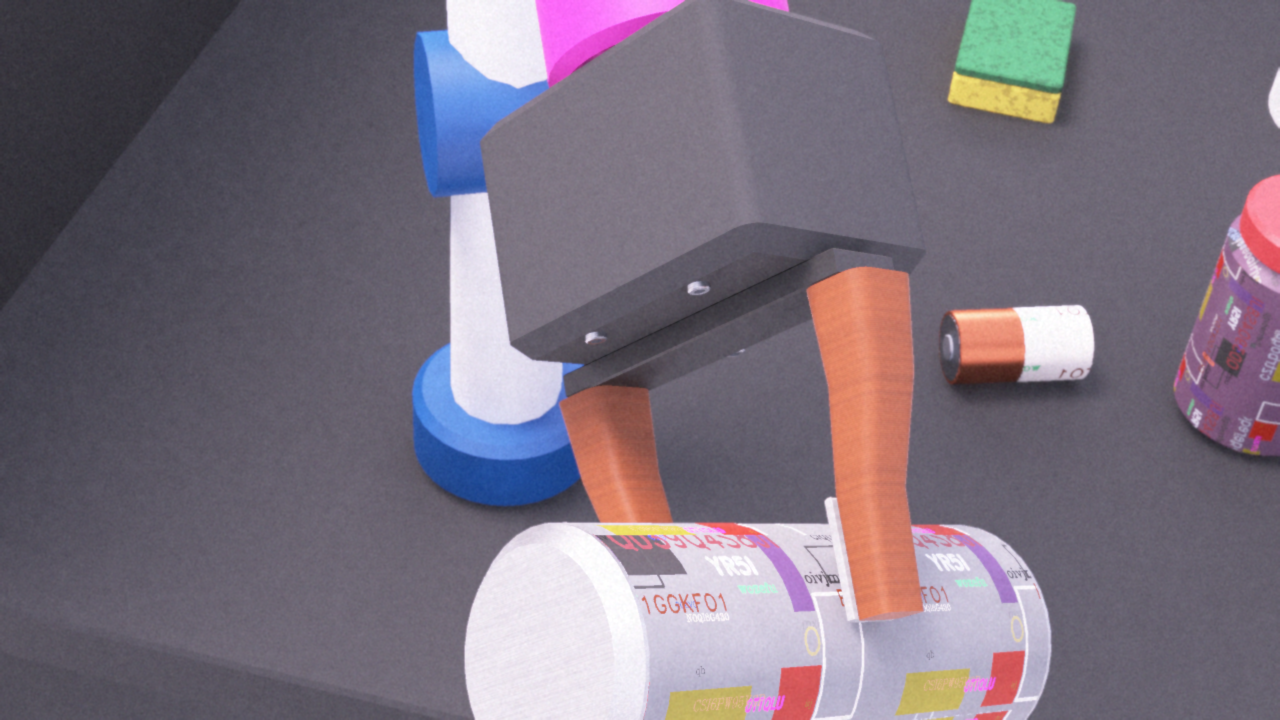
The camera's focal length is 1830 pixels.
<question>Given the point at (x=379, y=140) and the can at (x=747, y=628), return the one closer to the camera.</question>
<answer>The can at (x=747, y=628).</answer>
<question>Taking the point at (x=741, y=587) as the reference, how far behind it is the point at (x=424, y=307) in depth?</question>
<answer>Approx. 484 millimetres.</answer>
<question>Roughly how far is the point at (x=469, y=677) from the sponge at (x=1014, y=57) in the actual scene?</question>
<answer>Approx. 699 millimetres.</answer>
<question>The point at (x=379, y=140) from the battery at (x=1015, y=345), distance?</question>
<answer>Approx. 340 millimetres.</answer>
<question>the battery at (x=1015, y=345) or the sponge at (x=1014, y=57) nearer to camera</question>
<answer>The battery.</answer>
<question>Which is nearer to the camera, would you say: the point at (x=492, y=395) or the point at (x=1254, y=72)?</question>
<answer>The point at (x=492, y=395).</answer>
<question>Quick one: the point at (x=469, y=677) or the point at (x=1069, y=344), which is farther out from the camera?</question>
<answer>The point at (x=1069, y=344).</answer>
